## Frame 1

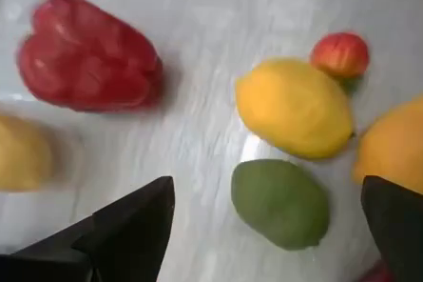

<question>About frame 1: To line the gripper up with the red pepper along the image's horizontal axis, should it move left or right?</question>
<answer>left</answer>
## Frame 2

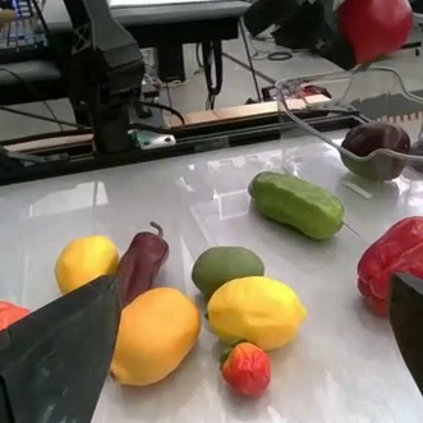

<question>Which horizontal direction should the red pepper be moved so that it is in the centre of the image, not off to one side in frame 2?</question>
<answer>left</answer>
